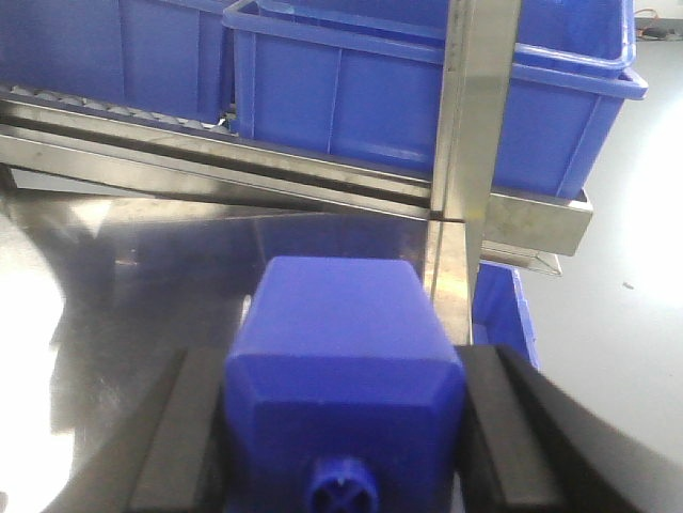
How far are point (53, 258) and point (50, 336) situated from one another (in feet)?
0.418

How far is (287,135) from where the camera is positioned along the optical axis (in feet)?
2.218

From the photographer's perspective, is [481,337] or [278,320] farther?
[481,337]

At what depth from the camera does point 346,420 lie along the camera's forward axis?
0.082 meters

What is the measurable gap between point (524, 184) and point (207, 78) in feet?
1.410

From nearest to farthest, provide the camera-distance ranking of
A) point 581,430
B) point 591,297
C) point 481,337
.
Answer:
point 581,430
point 481,337
point 591,297

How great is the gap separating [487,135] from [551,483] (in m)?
0.531

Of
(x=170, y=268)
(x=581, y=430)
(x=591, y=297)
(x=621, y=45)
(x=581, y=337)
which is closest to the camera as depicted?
(x=581, y=430)

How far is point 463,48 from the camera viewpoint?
53.1 centimetres

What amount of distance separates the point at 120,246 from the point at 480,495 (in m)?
0.552

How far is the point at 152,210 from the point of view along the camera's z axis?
63.5 centimetres

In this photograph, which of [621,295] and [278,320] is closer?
[278,320]

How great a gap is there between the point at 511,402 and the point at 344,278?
0.139ft

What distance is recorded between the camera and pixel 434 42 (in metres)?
0.596

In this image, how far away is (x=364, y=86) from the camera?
0.628 metres

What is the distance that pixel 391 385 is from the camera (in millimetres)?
84

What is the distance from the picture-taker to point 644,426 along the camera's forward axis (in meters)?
1.285

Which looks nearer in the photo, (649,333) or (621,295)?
(649,333)

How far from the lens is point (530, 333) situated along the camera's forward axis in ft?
3.402

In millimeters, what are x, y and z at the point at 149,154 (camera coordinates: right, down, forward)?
(-240, -107, 666)

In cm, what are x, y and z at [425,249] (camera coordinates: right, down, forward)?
(9.0, 1.1, 56.4)

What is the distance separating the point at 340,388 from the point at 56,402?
38.7cm

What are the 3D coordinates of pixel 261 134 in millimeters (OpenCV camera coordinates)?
(-102, -136, 683)
